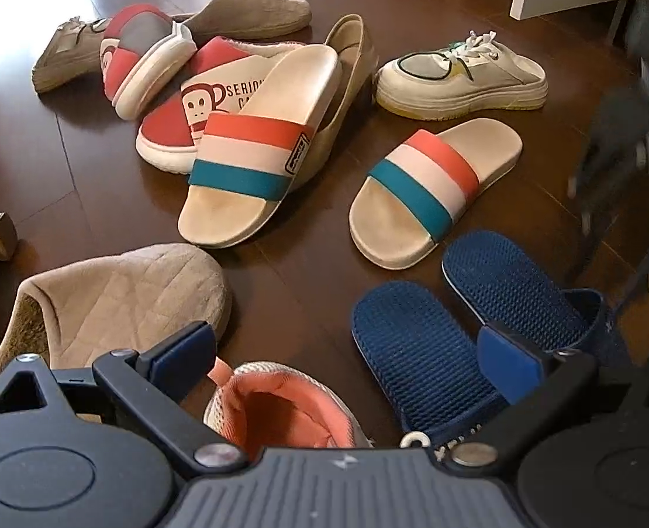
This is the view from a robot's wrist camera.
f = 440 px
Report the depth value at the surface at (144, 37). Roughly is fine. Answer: approx. 41 centimetres
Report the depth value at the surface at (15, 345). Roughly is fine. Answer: approx. 30 centimetres
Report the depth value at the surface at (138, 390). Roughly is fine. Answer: approx. 8 centimetres
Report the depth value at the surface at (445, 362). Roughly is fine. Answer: approx. 32 centimetres
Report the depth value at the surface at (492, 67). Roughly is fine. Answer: approx. 45 centimetres
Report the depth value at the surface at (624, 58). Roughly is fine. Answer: approx. 62 centimetres
